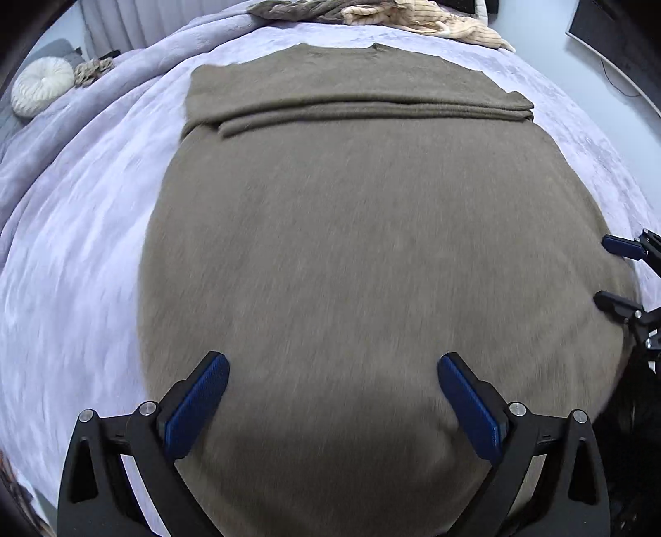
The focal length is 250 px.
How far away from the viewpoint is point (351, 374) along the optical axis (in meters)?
0.097

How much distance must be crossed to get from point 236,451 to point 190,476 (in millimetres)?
31

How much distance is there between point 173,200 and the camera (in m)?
0.137

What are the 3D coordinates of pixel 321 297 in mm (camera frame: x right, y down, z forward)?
(-5, 6, 110)

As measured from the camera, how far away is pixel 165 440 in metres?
0.053

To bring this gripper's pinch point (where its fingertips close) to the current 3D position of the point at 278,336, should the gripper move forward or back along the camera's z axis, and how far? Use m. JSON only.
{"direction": "back", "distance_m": 0.027}

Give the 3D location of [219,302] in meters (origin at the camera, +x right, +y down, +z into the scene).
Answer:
(-0.052, 0.009, 0.109)

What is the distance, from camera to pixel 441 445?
0.281 feet

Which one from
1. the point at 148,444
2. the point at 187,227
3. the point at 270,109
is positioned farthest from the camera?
the point at 270,109

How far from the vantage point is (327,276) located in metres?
0.114

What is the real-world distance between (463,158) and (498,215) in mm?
54

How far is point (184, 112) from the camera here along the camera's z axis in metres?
0.195

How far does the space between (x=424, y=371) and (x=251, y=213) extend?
0.116 meters

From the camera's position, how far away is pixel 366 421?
0.297 ft

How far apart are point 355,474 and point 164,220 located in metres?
0.168

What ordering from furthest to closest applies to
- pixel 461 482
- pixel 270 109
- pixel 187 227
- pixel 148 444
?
pixel 270 109, pixel 187 227, pixel 461 482, pixel 148 444

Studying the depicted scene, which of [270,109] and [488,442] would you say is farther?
[270,109]

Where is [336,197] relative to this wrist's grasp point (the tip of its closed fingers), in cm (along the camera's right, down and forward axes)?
(0.3, -8.2, 0.6)

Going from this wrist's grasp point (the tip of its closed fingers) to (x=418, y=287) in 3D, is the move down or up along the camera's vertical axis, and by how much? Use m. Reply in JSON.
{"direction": "up", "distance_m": 0.032}

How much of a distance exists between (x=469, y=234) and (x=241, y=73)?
1.022 feet

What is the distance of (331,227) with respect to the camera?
12.7cm

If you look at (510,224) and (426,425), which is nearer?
(426,425)

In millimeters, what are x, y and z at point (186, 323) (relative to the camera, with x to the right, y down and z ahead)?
(-68, 19, 105)

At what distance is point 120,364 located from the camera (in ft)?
0.314

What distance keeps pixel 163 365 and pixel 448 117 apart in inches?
11.07

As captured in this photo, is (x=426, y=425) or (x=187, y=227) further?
(x=187, y=227)

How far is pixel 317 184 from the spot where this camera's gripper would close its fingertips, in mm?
93
